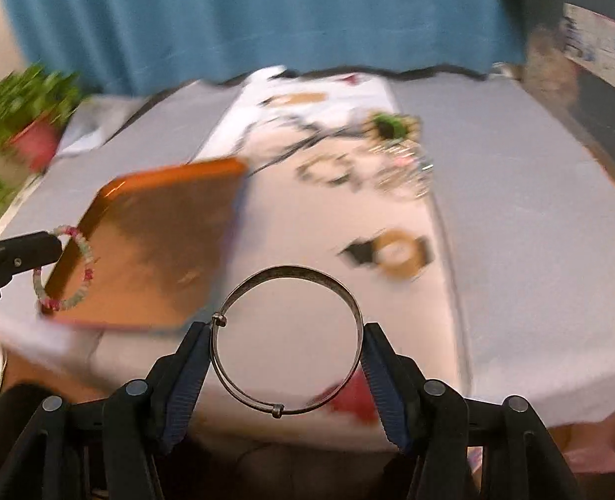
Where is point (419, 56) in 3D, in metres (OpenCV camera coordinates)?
(0.234, -0.386, 0.499)

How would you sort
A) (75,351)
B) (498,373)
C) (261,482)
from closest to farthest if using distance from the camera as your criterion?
(261,482) < (498,373) < (75,351)

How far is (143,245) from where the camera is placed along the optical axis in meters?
0.317

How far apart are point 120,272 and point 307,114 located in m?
0.377

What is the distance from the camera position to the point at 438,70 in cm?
59.6

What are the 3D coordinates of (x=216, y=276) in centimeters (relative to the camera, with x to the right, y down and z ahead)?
(-8.5, 2.4, 27.6)

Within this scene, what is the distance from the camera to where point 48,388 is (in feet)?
0.666

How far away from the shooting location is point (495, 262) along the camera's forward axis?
0.244 m

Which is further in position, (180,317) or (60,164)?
(60,164)

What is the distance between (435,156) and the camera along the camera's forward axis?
1.175ft

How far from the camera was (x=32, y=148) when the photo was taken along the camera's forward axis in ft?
1.603

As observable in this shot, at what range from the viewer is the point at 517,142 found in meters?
0.366

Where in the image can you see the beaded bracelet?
(78, 298)

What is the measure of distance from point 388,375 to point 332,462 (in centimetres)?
13.4

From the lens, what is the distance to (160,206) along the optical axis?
14.34 inches

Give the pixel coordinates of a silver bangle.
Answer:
(283, 271)

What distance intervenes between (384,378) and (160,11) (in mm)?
836

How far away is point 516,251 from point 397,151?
197 millimetres

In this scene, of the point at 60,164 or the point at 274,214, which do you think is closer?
the point at 274,214
